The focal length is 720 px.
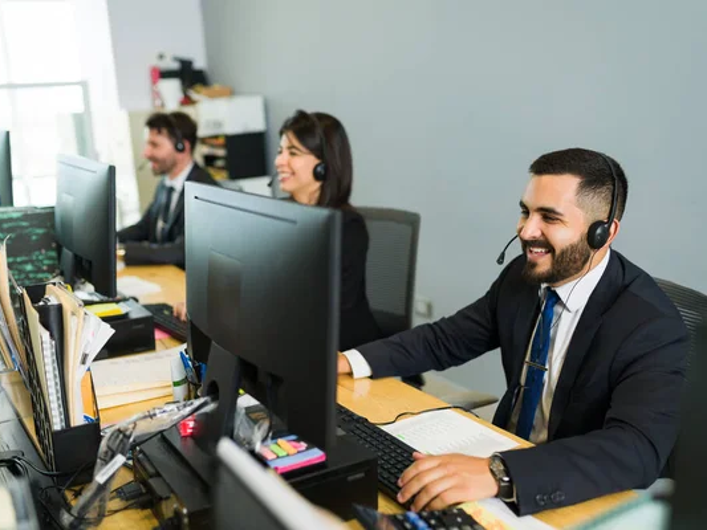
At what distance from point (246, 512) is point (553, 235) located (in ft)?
3.56

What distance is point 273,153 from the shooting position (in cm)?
455

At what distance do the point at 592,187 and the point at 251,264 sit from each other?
0.80m

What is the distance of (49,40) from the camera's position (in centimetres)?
505

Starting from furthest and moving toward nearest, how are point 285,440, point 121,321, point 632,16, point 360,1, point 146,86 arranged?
point 146,86 > point 360,1 > point 632,16 > point 121,321 > point 285,440

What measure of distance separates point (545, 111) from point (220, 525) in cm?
222

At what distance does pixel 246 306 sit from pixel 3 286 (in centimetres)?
68

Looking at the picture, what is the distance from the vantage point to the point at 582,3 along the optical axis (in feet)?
7.82

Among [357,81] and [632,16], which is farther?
[357,81]

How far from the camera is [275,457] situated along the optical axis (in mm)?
1049

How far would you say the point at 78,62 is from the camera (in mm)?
5133

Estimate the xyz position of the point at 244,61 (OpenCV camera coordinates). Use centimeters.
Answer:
(-69, -130, 459)

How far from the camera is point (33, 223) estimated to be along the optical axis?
2.10 m

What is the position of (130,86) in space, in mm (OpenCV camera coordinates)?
(-1469, -1176, 4764)

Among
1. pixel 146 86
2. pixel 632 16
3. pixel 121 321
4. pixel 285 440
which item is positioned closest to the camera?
pixel 285 440

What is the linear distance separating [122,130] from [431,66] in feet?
7.86

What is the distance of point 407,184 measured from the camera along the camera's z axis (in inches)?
130

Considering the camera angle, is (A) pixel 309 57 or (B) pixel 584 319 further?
(A) pixel 309 57

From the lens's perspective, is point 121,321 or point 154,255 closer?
point 121,321

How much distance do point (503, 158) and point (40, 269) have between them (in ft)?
5.53

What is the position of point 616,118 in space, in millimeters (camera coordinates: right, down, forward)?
(860, -480, 2335)

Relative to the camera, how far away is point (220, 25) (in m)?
4.78

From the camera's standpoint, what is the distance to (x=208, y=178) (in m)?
3.28
